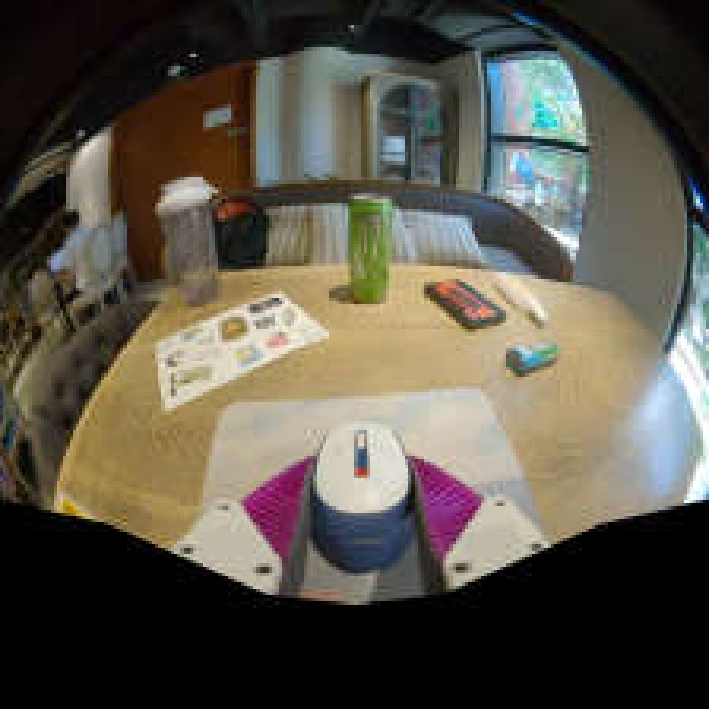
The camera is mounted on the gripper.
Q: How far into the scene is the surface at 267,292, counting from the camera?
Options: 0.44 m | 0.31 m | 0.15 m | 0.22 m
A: 0.44 m
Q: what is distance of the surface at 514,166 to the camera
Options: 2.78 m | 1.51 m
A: 1.51 m
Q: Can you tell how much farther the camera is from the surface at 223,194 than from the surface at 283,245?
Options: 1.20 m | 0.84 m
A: 1.20 m
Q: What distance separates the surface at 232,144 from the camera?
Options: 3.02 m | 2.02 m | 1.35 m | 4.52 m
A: 2.02 m
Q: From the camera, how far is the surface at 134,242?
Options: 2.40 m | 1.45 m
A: 2.40 m
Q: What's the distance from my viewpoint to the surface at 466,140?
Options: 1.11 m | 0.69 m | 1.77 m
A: 1.77 m
